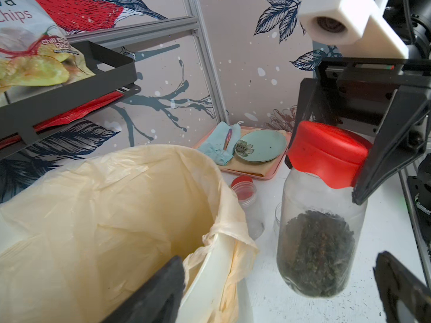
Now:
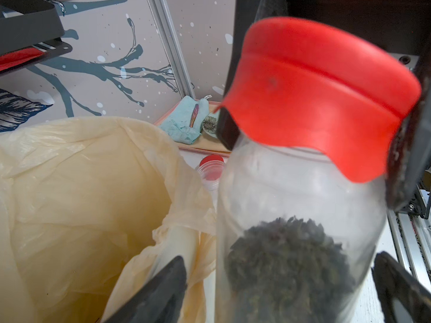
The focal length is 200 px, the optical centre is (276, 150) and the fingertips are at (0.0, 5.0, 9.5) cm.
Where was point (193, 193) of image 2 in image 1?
[232, 209]
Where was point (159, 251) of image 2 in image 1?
[209, 250]
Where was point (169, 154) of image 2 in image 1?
[213, 176]
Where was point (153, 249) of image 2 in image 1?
[205, 248]
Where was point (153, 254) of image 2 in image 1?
[205, 252]
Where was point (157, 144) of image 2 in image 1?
[203, 167]
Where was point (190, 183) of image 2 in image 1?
[229, 201]
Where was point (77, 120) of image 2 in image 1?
[146, 147]
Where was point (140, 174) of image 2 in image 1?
[187, 191]
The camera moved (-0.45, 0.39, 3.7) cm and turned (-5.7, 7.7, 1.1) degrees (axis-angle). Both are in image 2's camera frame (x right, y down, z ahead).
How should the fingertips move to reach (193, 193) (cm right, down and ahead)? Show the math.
In image 1: (232, 209)
Lens distortion: small
Corrected for the turn = (232, 209) rotated by (5.7, -7.7, -1.1) degrees = (205, 191)
Parallax in x = 205 − 193 = 12 px
Pixels from centre = 205 − 276 = -71 px
Depth = (focal length × move right − pixels from centre × move ahead) ÷ parallax = (200 × (-0.45) − (-71) × 3.7) ÷ 12 = (-90 − (-262.7)) ÷ 12 = 172.7 ÷ 12 = 14.4 cm
Right of the camera ≈ -6.0 cm
Down from the camera ≈ 2.9 cm
Offset = (right, down, depth) − fingertips = (-6.0, 2.9, 14.4) − (0.0, 5.0, 9.5) = (-6.0, -2.1, 4.9) cm
Between the fingers? no
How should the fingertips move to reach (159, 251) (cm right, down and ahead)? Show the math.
In image 1: (209, 250)
Lens distortion: small
Corrected for the turn = (209, 250) rotated by (5.7, -7.7, -1.1) degrees = (183, 232)
Parallax in x = 183 − 159 = 24 px
Pixels from centre = 183 − 276 = -93 px
Depth = (focal length × move right − pixels from centre × move ahead) ÷ parallax = (200 × (-0.45) − (-93) × 3.7) ÷ 24 = (-90 − (-344.1)) ÷ 24 = 254.1 ÷ 24 = 10.6 cm
Right of the camera ≈ -6.2 cm
Down from the camera ≈ 5.1 cm
Offset = (right, down, depth) − fingertips = (-6.2, 5.1, 10.6) − (0.0, 5.0, 9.5) = (-6.2, 0.1, 1.1) cm
Between the fingers? no
